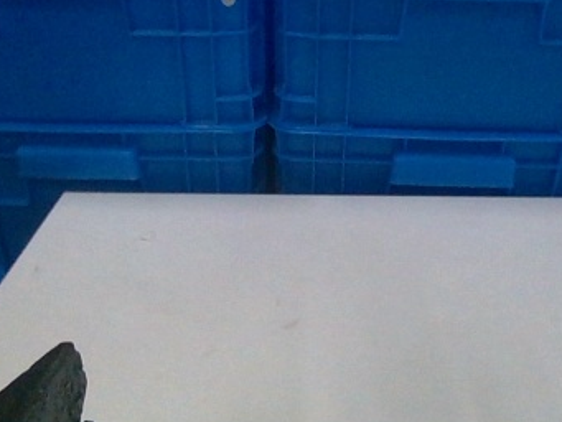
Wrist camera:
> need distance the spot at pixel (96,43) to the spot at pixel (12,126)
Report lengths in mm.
103 mm
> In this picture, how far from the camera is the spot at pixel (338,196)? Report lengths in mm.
571 mm
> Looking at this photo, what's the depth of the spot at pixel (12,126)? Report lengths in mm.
559 mm
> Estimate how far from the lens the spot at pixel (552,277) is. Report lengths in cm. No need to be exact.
47 cm
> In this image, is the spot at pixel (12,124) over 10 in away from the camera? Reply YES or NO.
YES
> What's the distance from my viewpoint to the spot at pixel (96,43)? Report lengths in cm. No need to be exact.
53 cm
